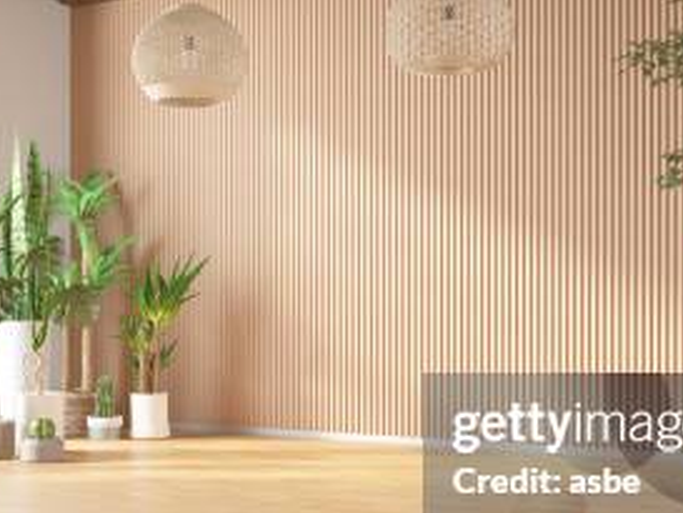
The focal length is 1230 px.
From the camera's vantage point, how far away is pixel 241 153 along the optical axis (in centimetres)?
977

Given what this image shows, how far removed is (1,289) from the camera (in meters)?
8.82

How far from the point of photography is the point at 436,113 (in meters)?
9.03

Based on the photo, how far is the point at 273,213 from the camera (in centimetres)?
964

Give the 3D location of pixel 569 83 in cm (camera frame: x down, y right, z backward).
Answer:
(-118, 155, -856)

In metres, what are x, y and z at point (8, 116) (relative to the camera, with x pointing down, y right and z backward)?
(-1.12, -2.65, -9.78)

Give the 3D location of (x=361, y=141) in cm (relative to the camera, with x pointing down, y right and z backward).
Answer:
(-86, 15, -928)

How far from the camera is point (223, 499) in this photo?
20.4 ft

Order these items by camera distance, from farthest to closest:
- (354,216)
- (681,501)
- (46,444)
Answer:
(354,216)
(46,444)
(681,501)

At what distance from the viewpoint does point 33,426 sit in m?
7.92

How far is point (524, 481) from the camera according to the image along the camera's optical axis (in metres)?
6.99

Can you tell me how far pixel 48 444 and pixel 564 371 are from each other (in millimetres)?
3493

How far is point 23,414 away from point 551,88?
14.4 feet

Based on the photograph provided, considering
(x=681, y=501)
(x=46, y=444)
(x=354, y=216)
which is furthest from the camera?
(x=354, y=216)

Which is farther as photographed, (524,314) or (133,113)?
(133,113)

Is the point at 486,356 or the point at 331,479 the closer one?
the point at 331,479

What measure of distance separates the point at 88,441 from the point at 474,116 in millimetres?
3715

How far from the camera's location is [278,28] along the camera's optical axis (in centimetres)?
964

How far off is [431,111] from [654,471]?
121 inches

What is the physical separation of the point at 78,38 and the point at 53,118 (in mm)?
757

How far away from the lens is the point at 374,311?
921 centimetres

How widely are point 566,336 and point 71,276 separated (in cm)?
370
